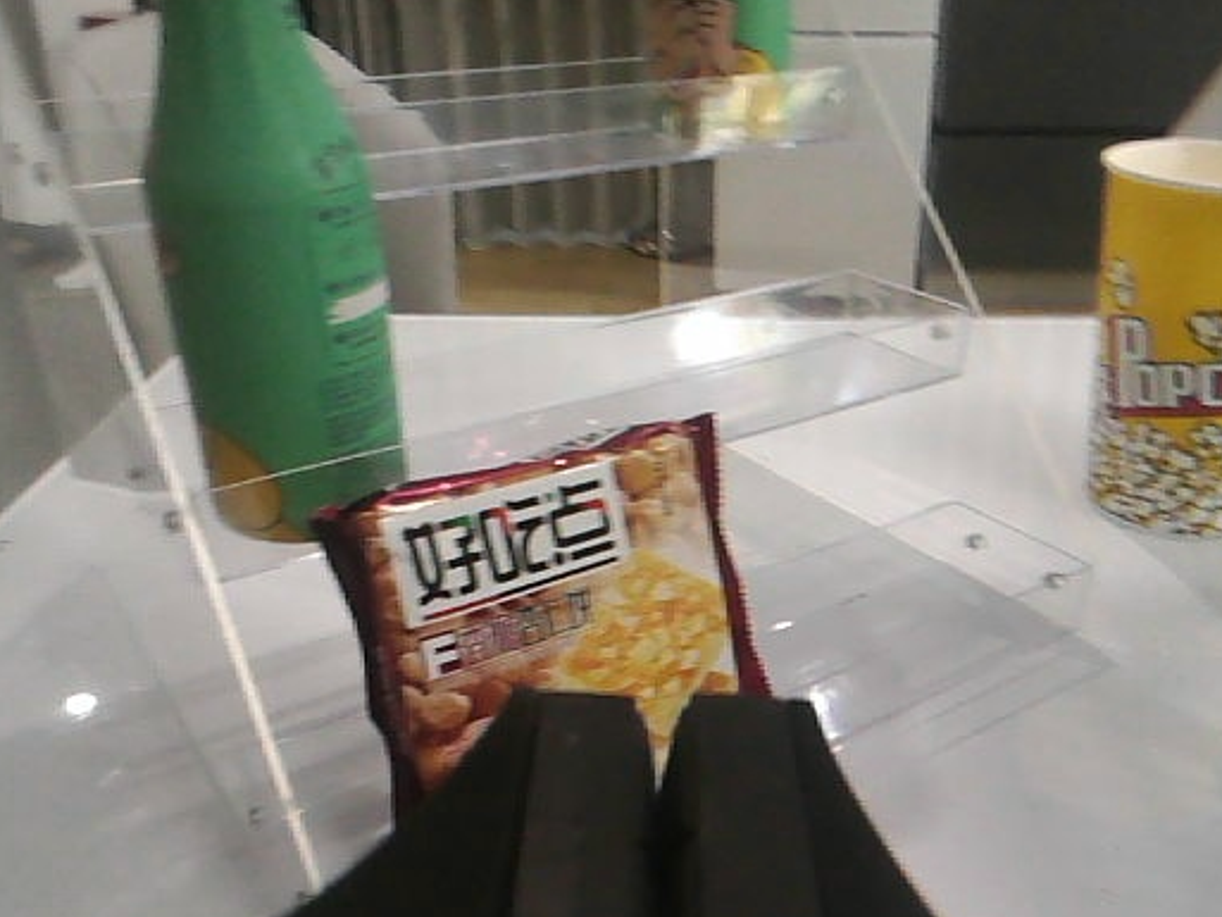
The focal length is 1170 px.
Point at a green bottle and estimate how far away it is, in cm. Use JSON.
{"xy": [263, 208], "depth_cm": 33.0}
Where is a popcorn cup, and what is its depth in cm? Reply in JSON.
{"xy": [1194, 408], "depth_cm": 56.2}
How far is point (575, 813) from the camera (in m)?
0.093
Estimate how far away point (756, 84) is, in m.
0.503
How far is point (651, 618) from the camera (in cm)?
39.6
